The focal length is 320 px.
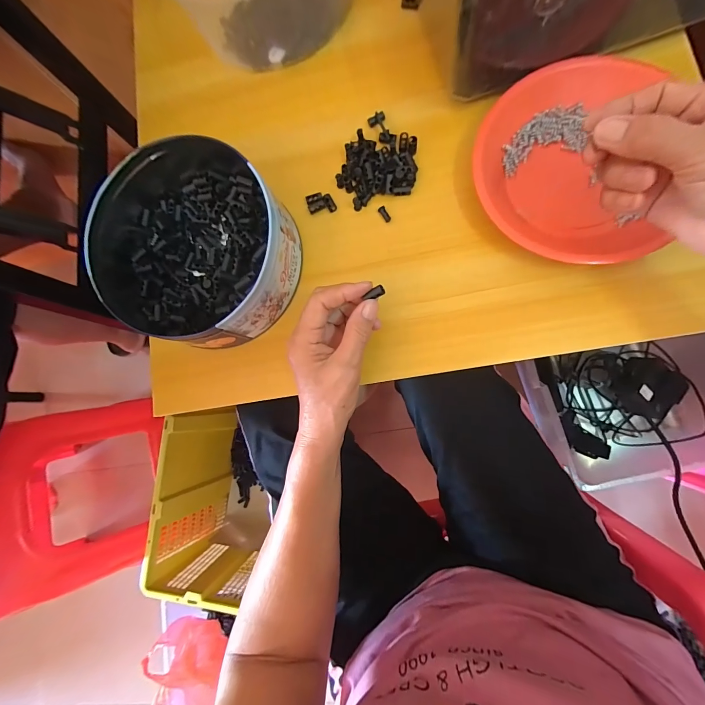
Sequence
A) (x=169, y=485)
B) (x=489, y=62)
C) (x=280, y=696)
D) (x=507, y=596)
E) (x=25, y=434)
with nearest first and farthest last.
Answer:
(x=280, y=696) → (x=489, y=62) → (x=507, y=596) → (x=25, y=434) → (x=169, y=485)

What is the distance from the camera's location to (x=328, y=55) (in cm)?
37.4

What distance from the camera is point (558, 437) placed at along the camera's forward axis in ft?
1.464

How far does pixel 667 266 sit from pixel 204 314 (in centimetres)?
43.7

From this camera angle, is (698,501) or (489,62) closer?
(489,62)

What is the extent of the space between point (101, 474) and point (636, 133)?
1295mm

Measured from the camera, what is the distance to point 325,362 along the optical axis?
263mm

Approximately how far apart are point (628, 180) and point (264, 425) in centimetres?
38.1

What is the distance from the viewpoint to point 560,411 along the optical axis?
56.7cm

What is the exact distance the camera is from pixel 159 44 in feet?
1.347

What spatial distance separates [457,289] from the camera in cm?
32.3

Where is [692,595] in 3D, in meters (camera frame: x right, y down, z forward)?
(0.325, 0.233, 0.309)

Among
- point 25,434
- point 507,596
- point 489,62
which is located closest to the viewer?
point 489,62

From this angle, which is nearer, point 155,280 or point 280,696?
point 280,696

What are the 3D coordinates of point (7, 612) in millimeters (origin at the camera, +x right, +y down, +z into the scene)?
(-533, 402, 498)

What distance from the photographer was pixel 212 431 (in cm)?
76.3

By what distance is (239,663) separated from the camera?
269mm

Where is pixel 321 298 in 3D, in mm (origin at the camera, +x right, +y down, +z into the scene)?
(-25, -43, 258)

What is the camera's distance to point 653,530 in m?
0.644

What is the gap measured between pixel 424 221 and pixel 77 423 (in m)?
0.703

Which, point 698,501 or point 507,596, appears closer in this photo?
point 507,596

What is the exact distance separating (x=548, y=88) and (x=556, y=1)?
6.9 centimetres

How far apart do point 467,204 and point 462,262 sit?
60 mm
